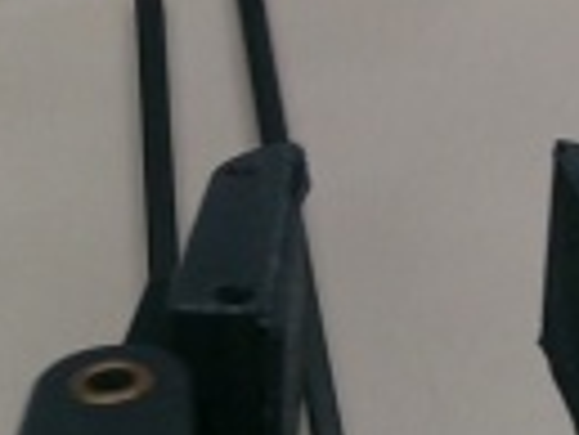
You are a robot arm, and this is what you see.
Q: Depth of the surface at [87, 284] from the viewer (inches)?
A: About 7.0in.
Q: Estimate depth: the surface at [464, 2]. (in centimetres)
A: About 22.4cm.
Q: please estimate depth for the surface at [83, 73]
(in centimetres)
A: About 20.4cm.
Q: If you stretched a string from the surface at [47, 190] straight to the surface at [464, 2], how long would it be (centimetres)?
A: About 10.5cm.
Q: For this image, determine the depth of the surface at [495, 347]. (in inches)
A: About 6.9in.
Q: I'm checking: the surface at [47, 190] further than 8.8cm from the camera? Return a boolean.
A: True
